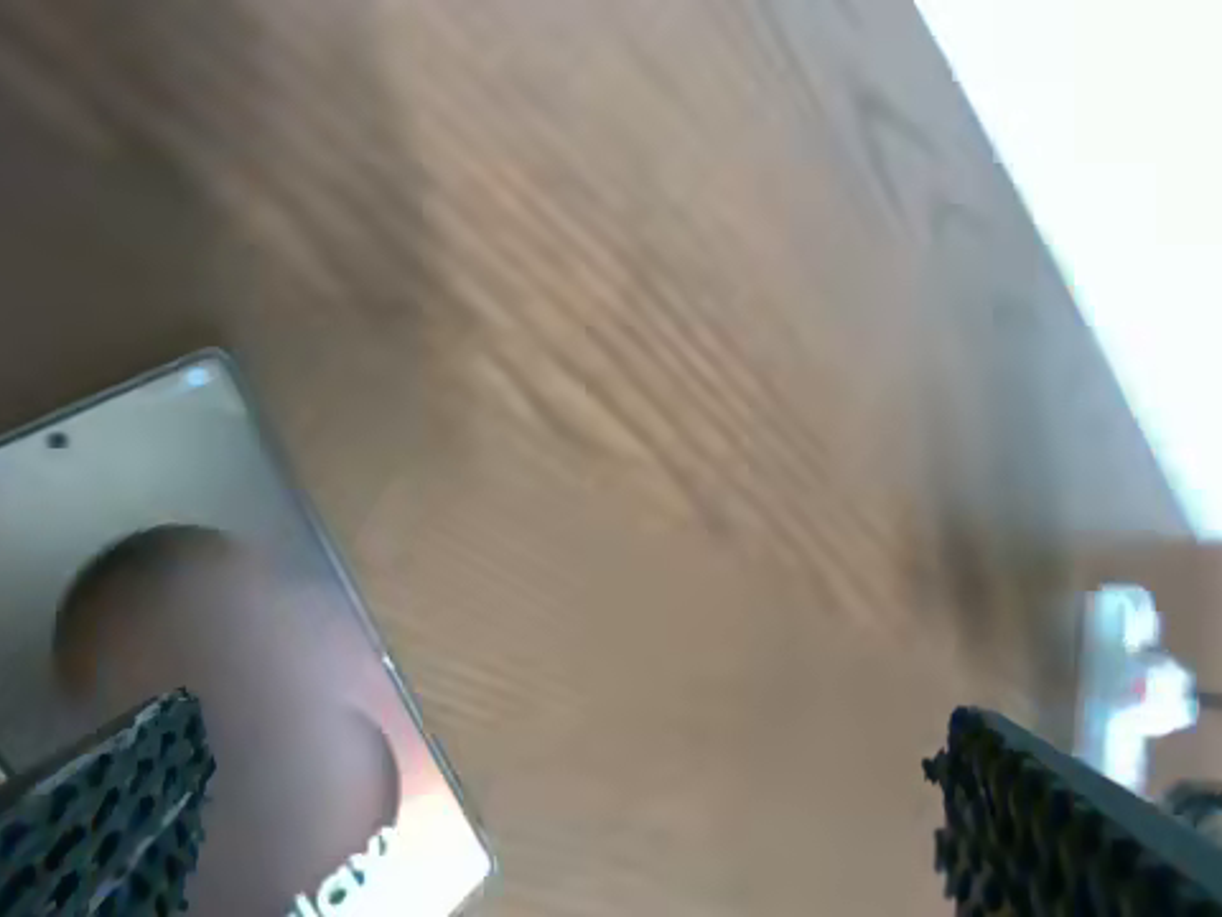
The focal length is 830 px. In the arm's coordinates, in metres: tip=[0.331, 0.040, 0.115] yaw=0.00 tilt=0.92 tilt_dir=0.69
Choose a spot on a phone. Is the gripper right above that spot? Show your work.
Phone: at (95, 569)
Where the gripper would land: (191, 639)
Error right in the image ≈ -0.019 m
Error up in the image ≈ 0.016 m
Image right, in the arm's axes = (cos(yaw), sin(yaw)) = (cos(0.00), sin(0.00)) = (1.000, 0.000)
Image up, in the arm's axes = (-sin(yaw), cos(yaw)) = (0.000, 1.000)
Move = error right × image right + error up × image up = -0.019 × (1.000, 0.000) + 0.016 × (0.000, 1.000) = (-0.019, 0.016) m
Goal = tip + move = (0.331, 0.040) + (-0.019, 0.016) = (0.312, 0.056) m
Length of the move = √((-0.019)² + 0.016²) = 0.025 m
Lined up (within 0.02 m)? 0.025 ≥ 0.02, so no
